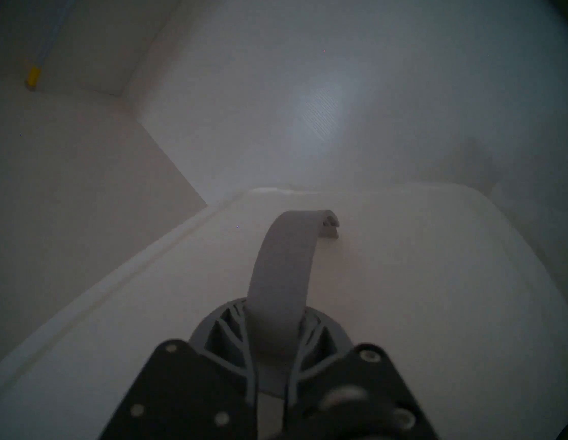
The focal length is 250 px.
[request] Please determine how far apart the surface at (x=464, y=77) and the surface at (x=214, y=100) are.
[reply] 0.484 m
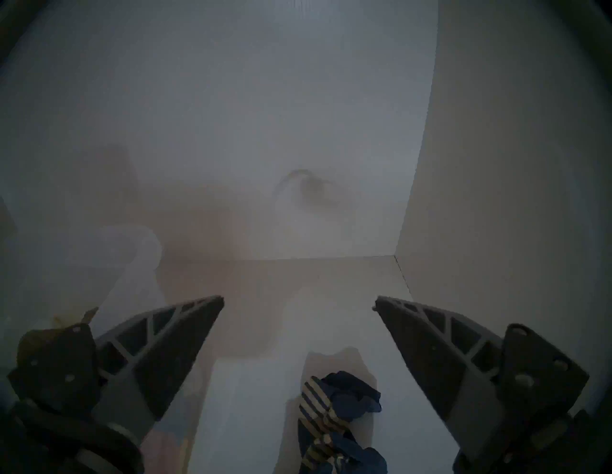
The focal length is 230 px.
[request] Please determine how far apart the surface at (x=382, y=70) and the surface at (x=392, y=311) are.
[reply] 0.310 m
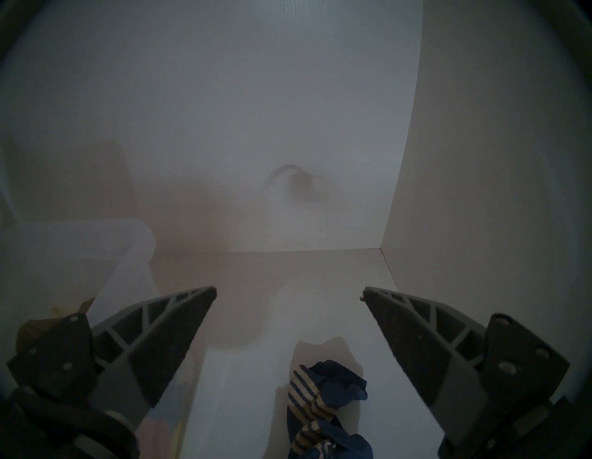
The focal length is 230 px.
[request] Please determine how far apart the surface at (x=461, y=131) and the surface at (x=325, y=164) are.
[reply] 0.197 m
